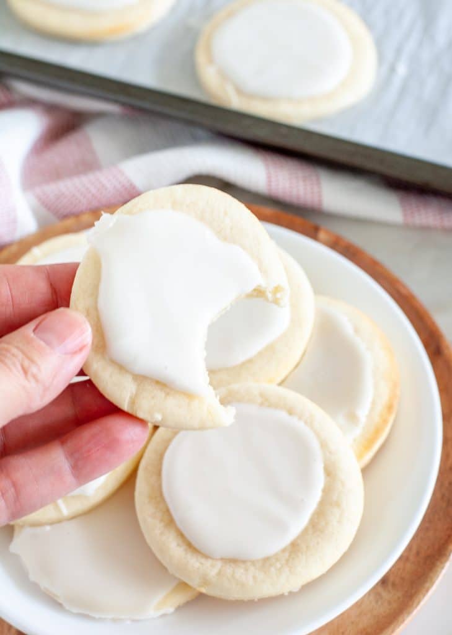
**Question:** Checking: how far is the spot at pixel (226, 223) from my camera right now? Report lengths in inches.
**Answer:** approximately 13.7 inches

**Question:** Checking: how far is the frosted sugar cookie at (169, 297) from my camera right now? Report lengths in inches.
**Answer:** approximately 13.1 inches

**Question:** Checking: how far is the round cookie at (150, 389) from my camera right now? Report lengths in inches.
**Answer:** approximately 13.2 inches

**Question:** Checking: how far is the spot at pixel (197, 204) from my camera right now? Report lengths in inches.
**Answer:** approximately 13.8 inches

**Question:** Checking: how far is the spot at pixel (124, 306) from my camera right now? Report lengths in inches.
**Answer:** approximately 13.1 inches

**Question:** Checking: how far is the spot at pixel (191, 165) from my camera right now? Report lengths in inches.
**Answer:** approximately 19.4 inches

